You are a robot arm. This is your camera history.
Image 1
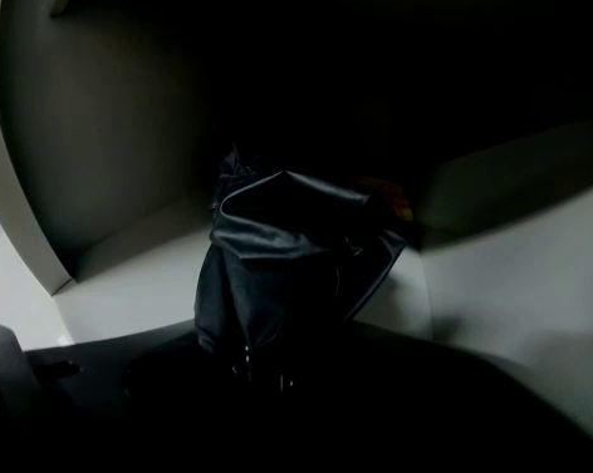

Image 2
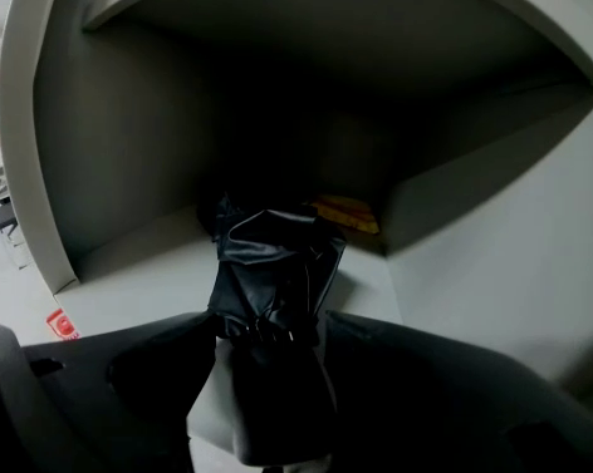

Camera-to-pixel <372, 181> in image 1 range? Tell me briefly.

Roughly 30.8 cm.

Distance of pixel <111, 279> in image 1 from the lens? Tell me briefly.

The camera is 10.5 cm from pixel <111, 279> in image 1.

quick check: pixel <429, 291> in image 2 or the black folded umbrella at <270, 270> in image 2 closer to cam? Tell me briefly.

Going with the black folded umbrella at <270, 270> in image 2.

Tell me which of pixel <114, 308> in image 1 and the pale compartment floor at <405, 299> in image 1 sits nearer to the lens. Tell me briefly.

Pixel <114, 308> in image 1 sits closer.

